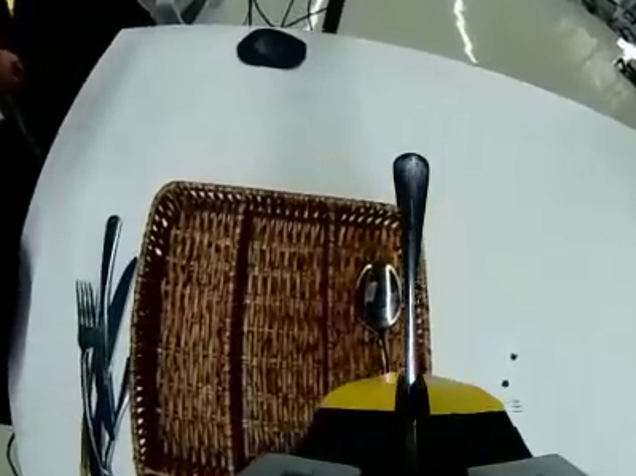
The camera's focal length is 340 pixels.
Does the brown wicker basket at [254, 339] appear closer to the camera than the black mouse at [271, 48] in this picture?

Yep.

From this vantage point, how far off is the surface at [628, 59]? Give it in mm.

2511mm.

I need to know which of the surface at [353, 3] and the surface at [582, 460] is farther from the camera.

The surface at [353, 3].

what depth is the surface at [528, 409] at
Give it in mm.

289mm.

